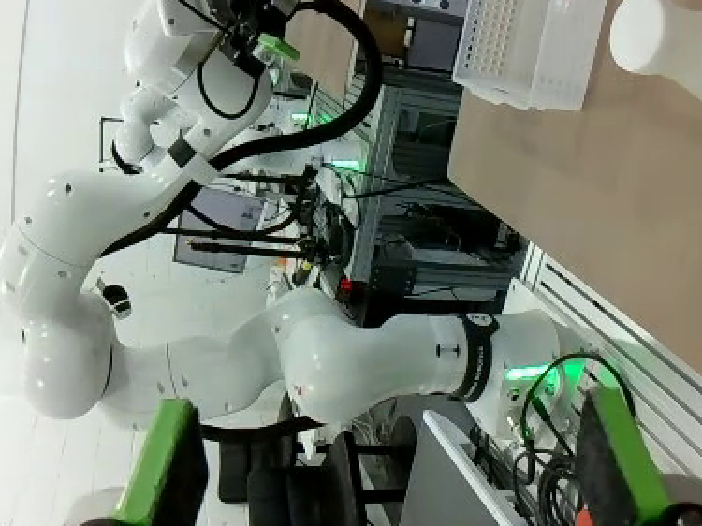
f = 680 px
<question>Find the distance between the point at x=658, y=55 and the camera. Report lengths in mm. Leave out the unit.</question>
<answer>359</answer>
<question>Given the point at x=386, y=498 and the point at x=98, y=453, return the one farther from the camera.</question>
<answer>point at x=98, y=453</answer>
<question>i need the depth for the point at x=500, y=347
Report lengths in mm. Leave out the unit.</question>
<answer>905</answer>
